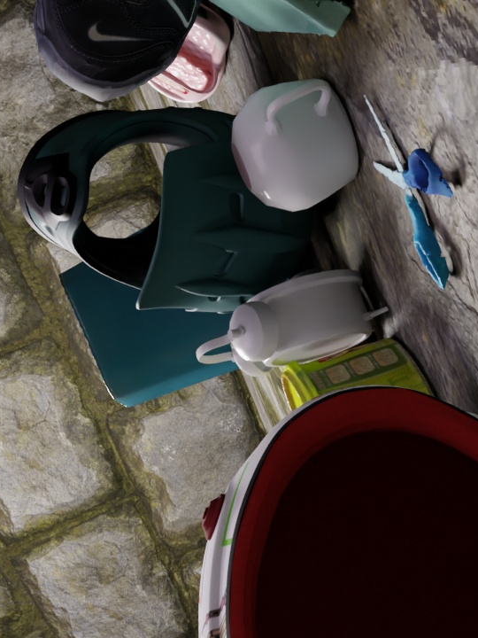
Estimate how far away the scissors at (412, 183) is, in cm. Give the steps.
Edge pixels: (365, 95), (451, 273)
True size parallel to the image plane ~ 11.6 cm
Size in the image = sqrt((451 - 365)**2 + (273 - 95)**2) = 198 px
Focal length ~ 810 px
Distance from the camera = focal length * true size / size in the image = 810 * 11.6 / 198 = 47.5 cm
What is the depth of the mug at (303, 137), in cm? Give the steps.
Edge pixels: (297, 80), (296, 211)
True size parallel to the image plane ~ 9.2 cm
Size in the image = sqrt((297 - 296)**2 + (211 - 80)**2) = 131 px
Distance from the camera = focal length * true size / size in the image = 810 * 9.2 / 131 = 56.9 cm
